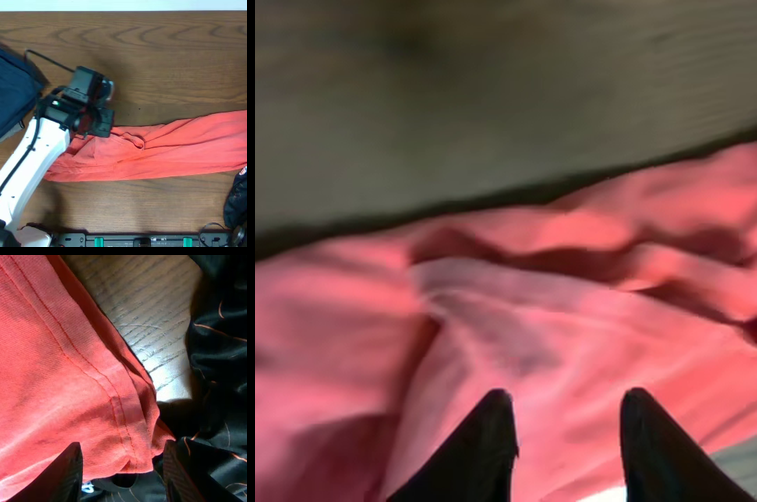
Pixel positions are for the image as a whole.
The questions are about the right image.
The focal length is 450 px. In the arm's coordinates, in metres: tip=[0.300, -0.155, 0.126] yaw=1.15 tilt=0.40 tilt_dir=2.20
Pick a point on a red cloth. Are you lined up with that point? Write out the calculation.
Red cloth: pixel (536, 307)
Where the gripper would land: (513, 299)
Gap right in the image ≈ 0.009 m
Gap up in the image ≈ -0.004 m
Image right, in the arm's axes = (cos(yaw), sin(yaw)) = (cos(1.15), sin(1.15)) = (0.408, 0.913)
Image up, in the arm's axes = (-sin(yaw), cos(yaw)) = (-0.913, 0.408)
Move = gap right · image right + gap up · image up = 0.009 · (0.408, 0.913) + (-0.004) · (-0.913, 0.408) = (0.007, 0.007) m
Goal = tip + move = (0.300, -0.155) + (0.007, 0.007) = (0.307, -0.148) m
Distance to move = √(0.007² + 0.007²) = 0.010 m
Lined up (within 0.02 m)? 0.010 < 0.02, so yes
